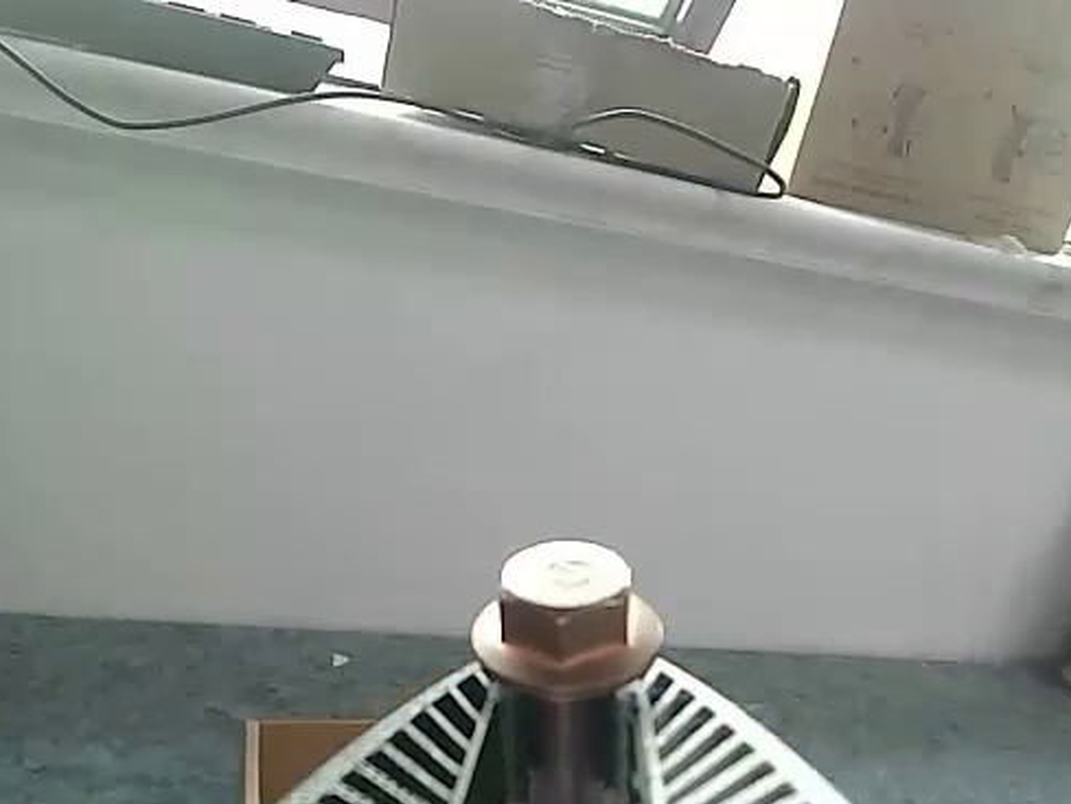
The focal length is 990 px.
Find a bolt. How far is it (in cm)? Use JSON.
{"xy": [563, 590], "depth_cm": 12.1}
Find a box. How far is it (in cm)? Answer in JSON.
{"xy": [962, 115], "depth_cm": 57.3}
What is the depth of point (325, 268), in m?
0.472
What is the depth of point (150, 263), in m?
0.452
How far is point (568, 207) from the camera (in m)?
0.461
